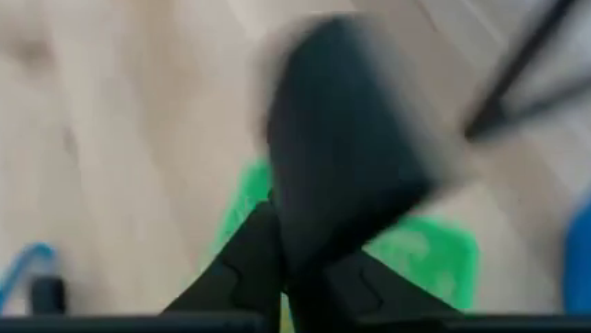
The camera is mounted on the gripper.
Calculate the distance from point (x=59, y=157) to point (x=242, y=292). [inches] 10.2 inches.
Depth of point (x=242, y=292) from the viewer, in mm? 64 millimeters.
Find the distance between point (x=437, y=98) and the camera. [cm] 32.9 centimeters.
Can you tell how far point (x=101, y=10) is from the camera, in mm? 339 millimeters.
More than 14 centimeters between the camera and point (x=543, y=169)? Yep.
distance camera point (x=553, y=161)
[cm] 31.4 centimeters.
